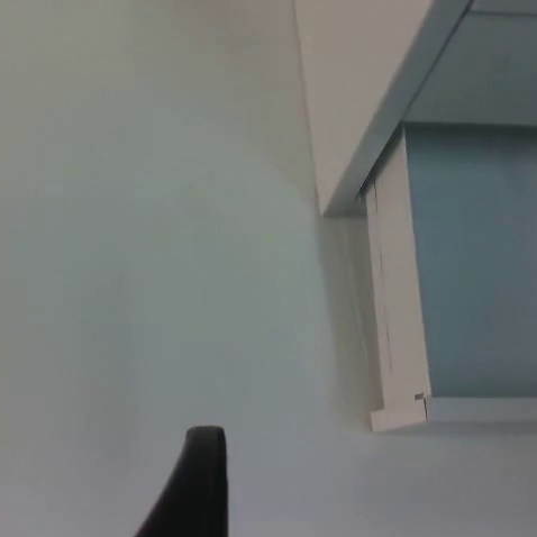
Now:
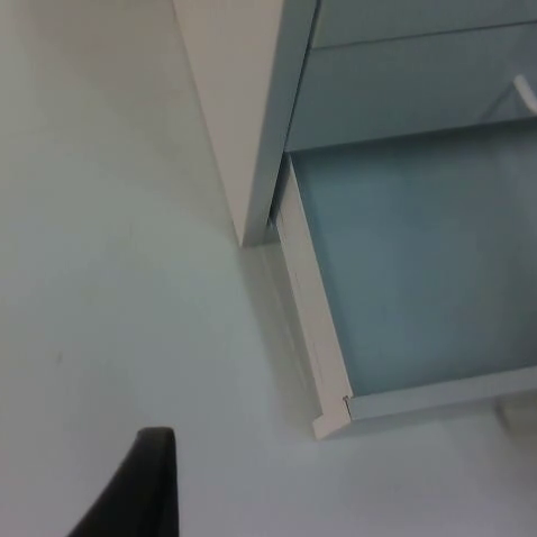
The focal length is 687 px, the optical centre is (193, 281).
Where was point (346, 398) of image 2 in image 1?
[422, 395]
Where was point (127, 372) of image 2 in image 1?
[185, 328]
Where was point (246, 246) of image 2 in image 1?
[328, 216]
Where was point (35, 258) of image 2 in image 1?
[105, 194]
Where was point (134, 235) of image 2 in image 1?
[210, 185]
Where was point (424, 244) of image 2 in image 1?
[518, 244]
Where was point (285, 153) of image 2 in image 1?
[402, 123]
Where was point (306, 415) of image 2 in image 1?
[366, 403]
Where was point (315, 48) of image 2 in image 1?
[473, 12]
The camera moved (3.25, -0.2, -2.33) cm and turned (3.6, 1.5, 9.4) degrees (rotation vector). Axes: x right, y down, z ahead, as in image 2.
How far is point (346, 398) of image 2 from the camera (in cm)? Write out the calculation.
In image 1: (422, 395)
Lens distortion: small
With the camera's turn undone = (422, 395) rotated by (-3.6, -1.5, -9.4) degrees = (424, 401)
Parallax in x = 424 - 346 = 78 px
Pixels from centre = 424 - 193 = 231 px
Depth = (focal length × move right - pixels from centre × move ahead) / parallax = (687 × 3.25 - 231 × (-2.33)) / 78 = (2232.75 - (-538.23)) / 78 = 2770.98 / 78 = 35.5 cm
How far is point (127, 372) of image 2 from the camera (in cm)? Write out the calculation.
In image 1: (185, 328)
Lens distortion: small
With the camera's turn undone = (185, 328) rotated by (-3.6, -1.5, -9.4) degrees = (178, 374)
Parallax in x = 178 - 127 = 51 px
Pixels from centre = 178 - 193 = -15 px
Depth = (focal length × move right - pixels from centre × move ahead) / parallax = (687 × 3.25 - (-15) × (-2.33)) / 51 = (2232.75 - 34.95) / 51 = 2197.8 / 51 = 43.1 cm
